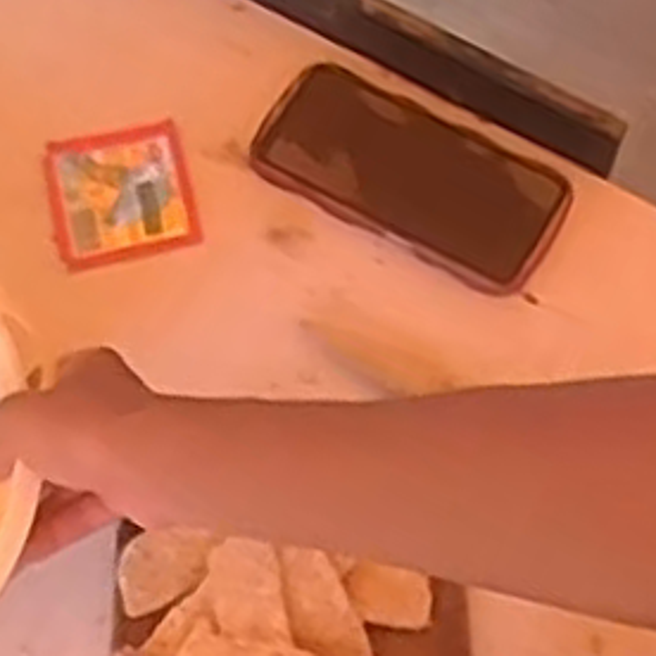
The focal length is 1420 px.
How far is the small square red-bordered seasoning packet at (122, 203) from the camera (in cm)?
79.0
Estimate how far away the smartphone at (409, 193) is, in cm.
77.6
